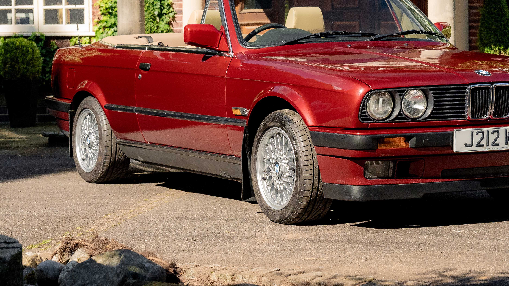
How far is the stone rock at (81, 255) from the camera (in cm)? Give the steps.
Opposite edges: (68, 261), (88, 251)
Physical size ~ 11.2 cm
Apparent size = sqrt((88 - 68)**2 + (261 - 251)**2) = 22 px
Focal length ~ 1540 px
Depth = focal length * physical size / apparent size = 1540 * 11.2 / 22 = 784.0 cm
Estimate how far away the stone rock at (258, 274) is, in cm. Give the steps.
Opposite edges: (234, 282), (279, 270)
Physical size ~ 21.5 cm
Apparent size = sqrt((279 - 234)**2 + (282 - 270)**2) = 47 px
Depth = focal length * physical size / apparent size = 1540 * 21.5 / 47 = 704.5 cm
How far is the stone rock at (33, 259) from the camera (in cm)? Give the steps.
Opposite edges: (22, 260), (43, 260)
Physical size ~ 10.5 cm
Apparent size = 43 - 22 = 21 px
Depth = focal length * physical size / apparent size = 1540 * 10.5 / 21 = 770.0 cm
